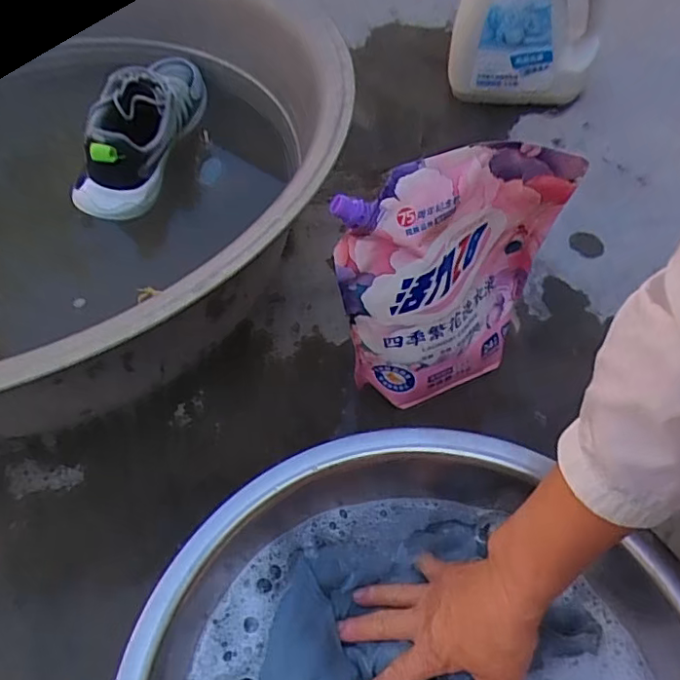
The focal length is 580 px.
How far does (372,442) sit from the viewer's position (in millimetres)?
452

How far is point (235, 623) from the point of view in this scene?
42.1 centimetres

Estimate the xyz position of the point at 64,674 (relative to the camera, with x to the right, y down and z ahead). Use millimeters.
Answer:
(-233, 283, 486)

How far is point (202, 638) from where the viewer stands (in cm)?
41.7

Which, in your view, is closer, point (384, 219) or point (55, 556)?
point (384, 219)

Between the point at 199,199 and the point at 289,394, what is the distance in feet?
0.965

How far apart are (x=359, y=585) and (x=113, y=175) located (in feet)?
1.657

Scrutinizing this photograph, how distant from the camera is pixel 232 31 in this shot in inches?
28.68

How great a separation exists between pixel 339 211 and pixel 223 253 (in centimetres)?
9.6

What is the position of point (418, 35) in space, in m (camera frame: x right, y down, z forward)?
(0.151, -0.586, 1.108)

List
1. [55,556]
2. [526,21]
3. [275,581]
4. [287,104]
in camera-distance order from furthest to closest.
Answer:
1. [526,21]
2. [287,104]
3. [55,556]
4. [275,581]

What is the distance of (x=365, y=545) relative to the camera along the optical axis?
18.56 inches

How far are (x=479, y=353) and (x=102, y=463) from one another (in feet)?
1.325

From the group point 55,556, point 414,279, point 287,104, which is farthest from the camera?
point 287,104

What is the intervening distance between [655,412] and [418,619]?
23.6cm

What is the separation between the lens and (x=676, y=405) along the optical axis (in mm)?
262

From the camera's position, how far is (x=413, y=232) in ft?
1.482

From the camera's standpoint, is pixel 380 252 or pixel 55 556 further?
pixel 55 556

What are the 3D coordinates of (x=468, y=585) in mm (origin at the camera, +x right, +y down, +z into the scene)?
(86, 165, 387)

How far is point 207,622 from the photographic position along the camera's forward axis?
42.3 cm

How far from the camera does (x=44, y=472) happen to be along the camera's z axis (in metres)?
0.582

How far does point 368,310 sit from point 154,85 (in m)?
0.423

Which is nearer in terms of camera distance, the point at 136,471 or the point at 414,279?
the point at 414,279
